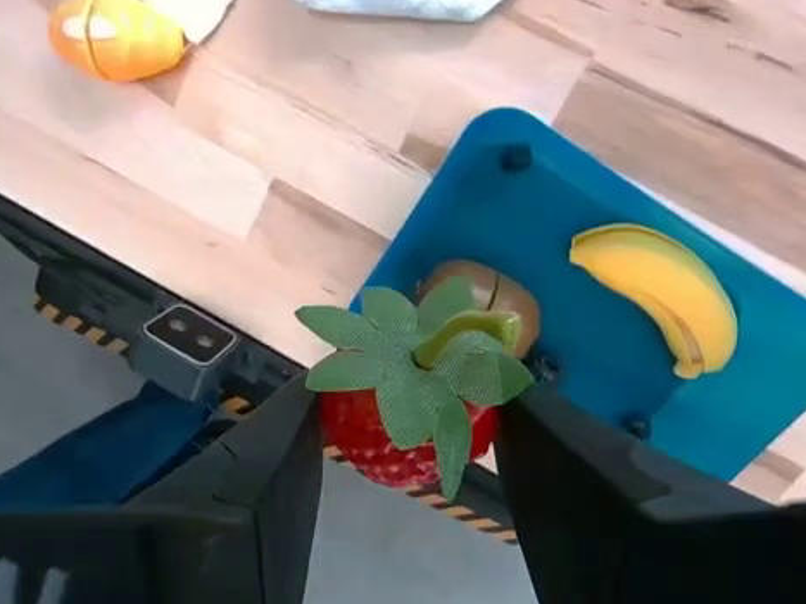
**Question:** Should a hand pushing the tupperware at column 610, row 356 toward the gripper rest on its left side, camera's view?
Options: yes | no
**Answer:** no

**Question:** Sweeping your eyes across the image from left to right, which do you reach first, the strawberry at column 406, row 420 or the tupperware at column 610, row 356?
Options: the strawberry | the tupperware
**Answer:** the strawberry

**Question:** In a re-render with exponential distance fog, which would show weaker contrast, the tupperware at column 610, row 356 or the strawberry at column 406, row 420?
Options: the strawberry | the tupperware
**Answer:** the tupperware

**Question:** If the camera may only move in a straight line, which of the tupperware at column 610, row 356 or the strawberry at column 406, row 420 is the shorter trip to bump?
Options: the strawberry | the tupperware
**Answer:** the strawberry

